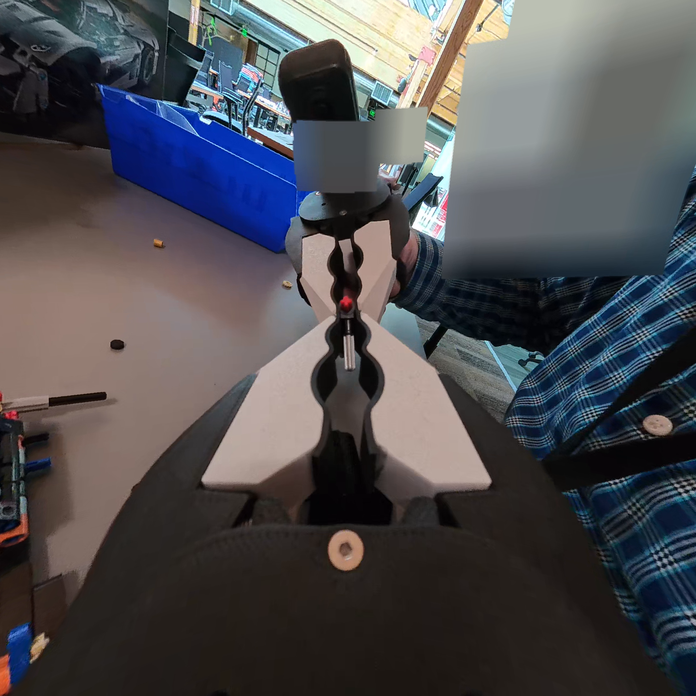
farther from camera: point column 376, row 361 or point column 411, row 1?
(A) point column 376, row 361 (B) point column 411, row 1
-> B
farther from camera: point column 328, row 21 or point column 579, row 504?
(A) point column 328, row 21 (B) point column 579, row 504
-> A
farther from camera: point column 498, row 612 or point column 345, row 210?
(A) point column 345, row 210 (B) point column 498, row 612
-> A
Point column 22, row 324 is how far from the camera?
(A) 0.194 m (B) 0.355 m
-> A
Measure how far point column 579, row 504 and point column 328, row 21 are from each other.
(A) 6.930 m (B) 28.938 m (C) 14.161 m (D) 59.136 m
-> A
